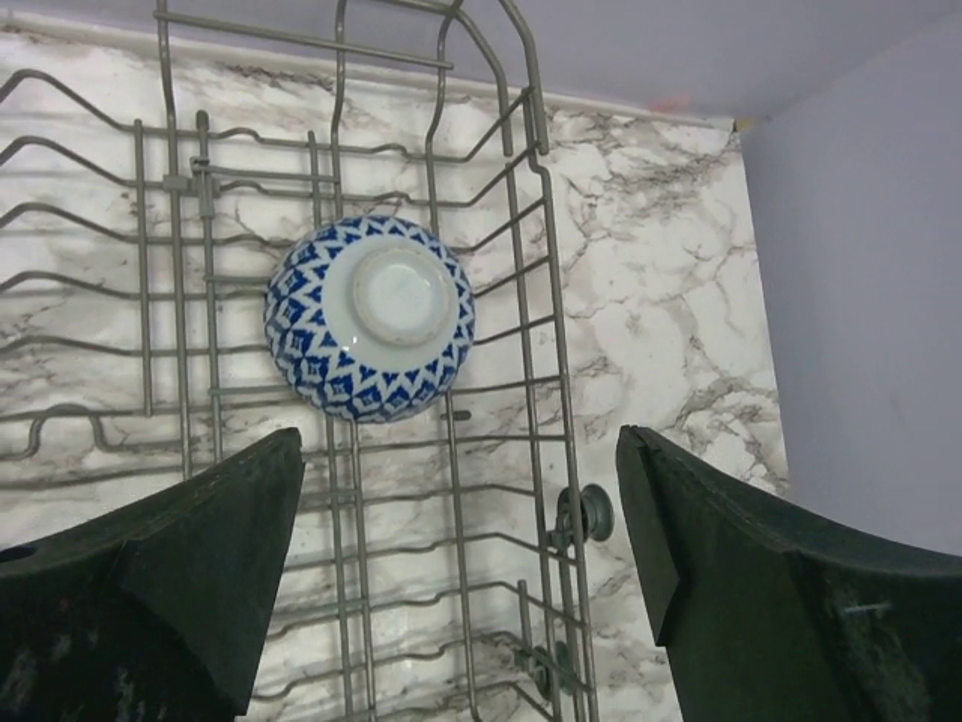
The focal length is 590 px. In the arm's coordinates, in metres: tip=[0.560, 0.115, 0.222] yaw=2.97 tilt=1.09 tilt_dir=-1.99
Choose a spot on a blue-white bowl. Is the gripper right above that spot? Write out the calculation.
Blue-white bowl: at (369, 309)
Spot straight below the gripper: (330, 455)
Offset right in the picture ≈ 0.005 m
Offset up in the picture ≈ 0.067 m
Picture right, in the arm's axes = (cos(yaw), sin(yaw)) = (cos(2.97), sin(2.97)) = (-0.985, 0.171)
Picture up, in the arm's axes = (-sin(yaw), cos(yaw)) = (-0.171, -0.985)
Move = offset right * picture right + offset up * picture up = 0.005 * (-0.985, 0.171) + 0.067 * (-0.171, -0.985) = (-0.016, -0.065) m
New position = tip + move = (0.560, 0.115) + (-0.016, -0.065) = (0.544, 0.050) m
Length of the move = sqrt((-0.016)^2 + (-0.065)^2) = 0.067 m
Lined up (within 0.02 m)? 0.067 >= 0.02, so no
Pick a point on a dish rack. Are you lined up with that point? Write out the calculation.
Dish rack: at (532, 661)
Spot straight below the gripper: (330, 455)
Offset right in the picture ≈ 0.110 m
Offset up in the picture ≈ -0.115 m
Picture right, in the arm's axes = (cos(yaw), sin(yaw)) = (cos(2.97), sin(2.97)) = (-0.985, 0.171)
Picture up, in the arm's axes = (-sin(yaw), cos(yaw)) = (-0.171, -0.985)
Move = offset right * picture right + offset up * picture up = 0.110 * (-0.985, 0.171) + (-0.115) * (-0.171, -0.985) = (-0.089, 0.132) m
New position = tip + move = (0.560, 0.115) + (-0.089, 0.132) = (0.471, 0.247) m
Length of the move = sqrt((-0.089)^2 + 0.132^2) = 0.159 m
Lined up (within 0.02 m)? 0.159 >= 0.02, so no
